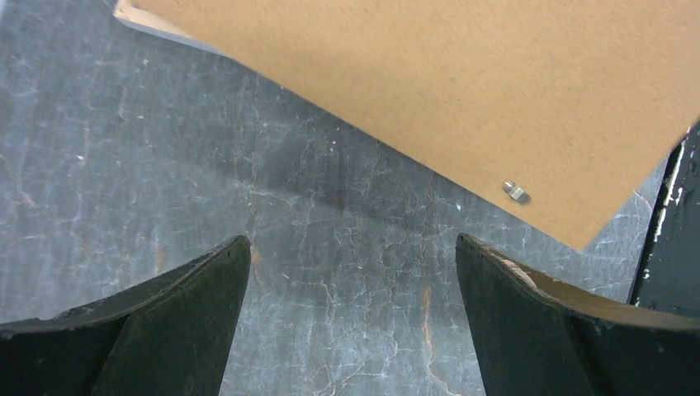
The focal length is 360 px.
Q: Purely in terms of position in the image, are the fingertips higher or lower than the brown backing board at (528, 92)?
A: Lower
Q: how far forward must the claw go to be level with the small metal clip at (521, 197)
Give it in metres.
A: 0.059 m
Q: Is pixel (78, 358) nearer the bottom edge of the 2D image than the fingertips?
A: Yes
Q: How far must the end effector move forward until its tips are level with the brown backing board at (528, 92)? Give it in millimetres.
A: 89 mm
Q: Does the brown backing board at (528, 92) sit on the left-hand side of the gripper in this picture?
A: No
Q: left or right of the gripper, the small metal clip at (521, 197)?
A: Right
